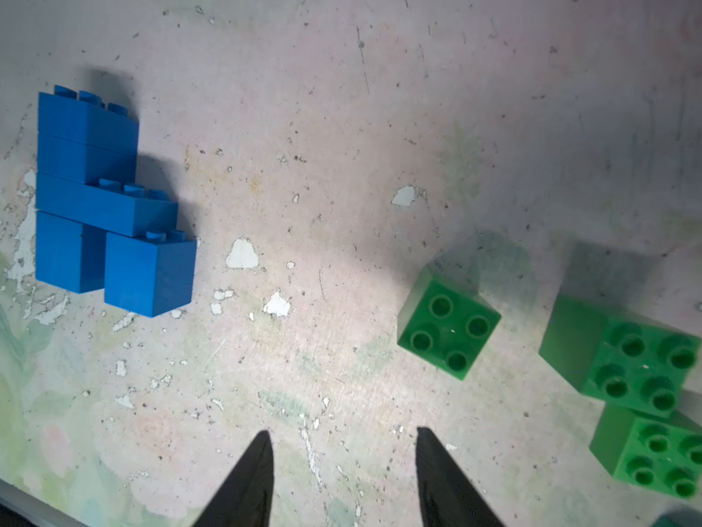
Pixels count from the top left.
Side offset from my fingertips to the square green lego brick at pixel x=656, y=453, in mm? right 140 mm
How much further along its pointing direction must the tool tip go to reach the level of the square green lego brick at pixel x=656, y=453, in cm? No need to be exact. 2 cm
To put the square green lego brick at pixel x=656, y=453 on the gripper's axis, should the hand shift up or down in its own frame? down
